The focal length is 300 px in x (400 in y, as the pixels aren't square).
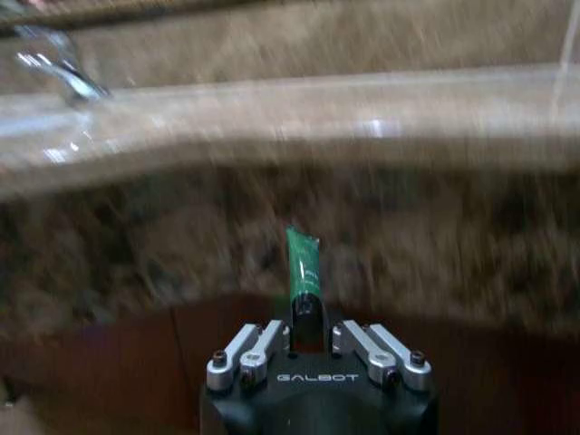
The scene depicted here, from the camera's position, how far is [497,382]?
407 millimetres

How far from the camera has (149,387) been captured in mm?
637

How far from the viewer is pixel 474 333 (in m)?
0.385

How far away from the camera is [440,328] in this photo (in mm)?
399

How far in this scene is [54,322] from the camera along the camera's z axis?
46.6cm

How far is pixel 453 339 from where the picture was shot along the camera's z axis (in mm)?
400

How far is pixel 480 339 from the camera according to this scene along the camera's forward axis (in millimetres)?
387

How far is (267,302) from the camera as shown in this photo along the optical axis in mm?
449

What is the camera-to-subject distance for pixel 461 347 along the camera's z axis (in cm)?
40.0
